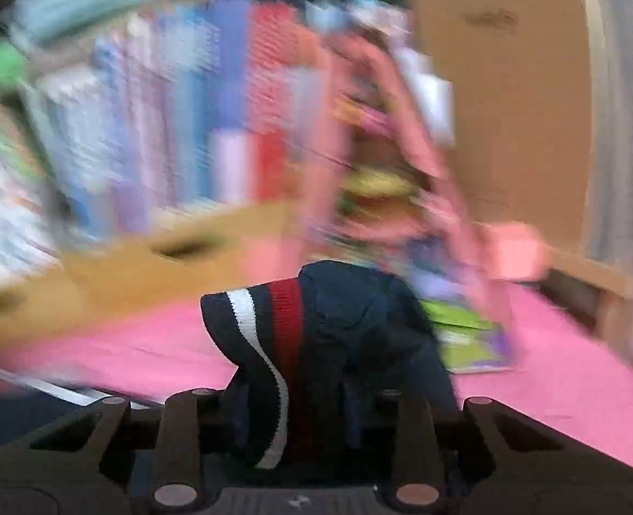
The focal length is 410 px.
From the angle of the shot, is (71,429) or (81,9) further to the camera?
(81,9)

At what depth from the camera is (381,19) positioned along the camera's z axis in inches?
14.29

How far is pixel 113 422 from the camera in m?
0.07

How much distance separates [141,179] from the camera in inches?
15.92

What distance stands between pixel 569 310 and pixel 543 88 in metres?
0.19

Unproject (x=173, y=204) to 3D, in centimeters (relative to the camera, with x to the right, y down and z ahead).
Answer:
(-15.6, -5.9, 43.4)

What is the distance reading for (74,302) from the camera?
389mm

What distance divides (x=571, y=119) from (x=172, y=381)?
0.39 m

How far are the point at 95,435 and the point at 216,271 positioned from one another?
1.190ft

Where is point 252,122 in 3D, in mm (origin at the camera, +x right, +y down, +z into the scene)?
(-67, -146, 430)

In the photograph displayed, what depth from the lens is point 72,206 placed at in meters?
0.39

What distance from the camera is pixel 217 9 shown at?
0.38 metres

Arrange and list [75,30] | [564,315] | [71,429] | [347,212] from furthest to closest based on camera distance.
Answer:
[75,30] > [564,315] > [347,212] > [71,429]

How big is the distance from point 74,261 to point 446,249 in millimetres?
356

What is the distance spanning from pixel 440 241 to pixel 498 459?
222 millimetres

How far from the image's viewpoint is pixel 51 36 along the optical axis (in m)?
0.36

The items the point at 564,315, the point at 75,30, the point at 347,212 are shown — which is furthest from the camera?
the point at 75,30

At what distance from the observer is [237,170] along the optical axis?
1.466 feet

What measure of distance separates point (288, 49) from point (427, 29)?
14.6 cm

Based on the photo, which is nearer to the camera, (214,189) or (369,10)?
(369,10)

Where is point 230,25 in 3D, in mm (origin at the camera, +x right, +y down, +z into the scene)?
(-88, -248, 387)

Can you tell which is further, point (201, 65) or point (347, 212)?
point (201, 65)

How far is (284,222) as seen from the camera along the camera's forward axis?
43.4 cm
